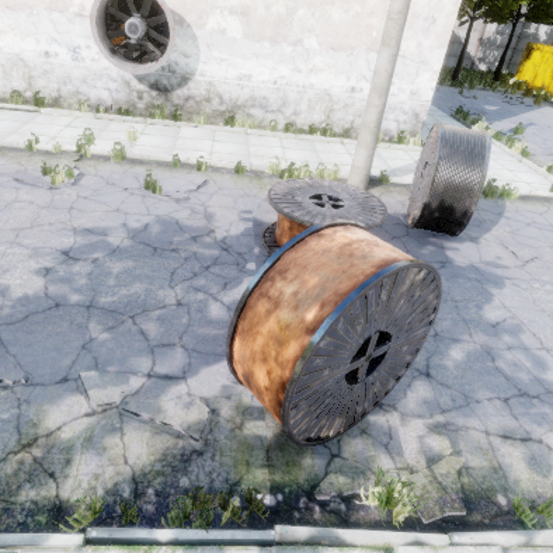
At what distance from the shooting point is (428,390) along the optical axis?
5.51m

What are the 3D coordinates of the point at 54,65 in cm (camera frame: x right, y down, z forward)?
(-646, -612, 1292)

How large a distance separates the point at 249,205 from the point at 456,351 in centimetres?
506

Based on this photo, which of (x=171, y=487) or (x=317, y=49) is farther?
(x=317, y=49)

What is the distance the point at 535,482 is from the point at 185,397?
372 centimetres

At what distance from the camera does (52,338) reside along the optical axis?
213 inches

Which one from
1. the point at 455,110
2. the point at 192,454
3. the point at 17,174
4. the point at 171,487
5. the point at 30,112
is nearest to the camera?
the point at 171,487

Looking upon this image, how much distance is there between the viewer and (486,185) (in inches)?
456

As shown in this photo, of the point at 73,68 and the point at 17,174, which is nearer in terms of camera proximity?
the point at 17,174

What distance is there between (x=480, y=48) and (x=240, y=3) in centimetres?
2977

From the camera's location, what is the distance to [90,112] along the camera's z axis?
13.1m

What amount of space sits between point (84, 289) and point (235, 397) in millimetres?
2838

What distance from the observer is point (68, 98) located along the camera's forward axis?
13.4 m

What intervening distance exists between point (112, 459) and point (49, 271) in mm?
3466

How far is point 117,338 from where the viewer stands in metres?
5.56

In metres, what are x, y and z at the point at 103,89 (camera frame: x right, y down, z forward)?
(-5.20, -5.60, 13.36)

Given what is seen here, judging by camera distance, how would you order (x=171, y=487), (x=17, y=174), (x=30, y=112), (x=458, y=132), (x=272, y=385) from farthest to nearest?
(x=30, y=112)
(x=17, y=174)
(x=458, y=132)
(x=171, y=487)
(x=272, y=385)

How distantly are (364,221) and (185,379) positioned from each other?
3874 millimetres

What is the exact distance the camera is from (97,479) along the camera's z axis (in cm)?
402

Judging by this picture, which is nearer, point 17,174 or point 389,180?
point 17,174

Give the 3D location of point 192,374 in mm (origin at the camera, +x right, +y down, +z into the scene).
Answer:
(-983, 1145, 5235)

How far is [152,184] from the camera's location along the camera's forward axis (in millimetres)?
9138

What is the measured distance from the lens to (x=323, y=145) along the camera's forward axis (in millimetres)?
13749
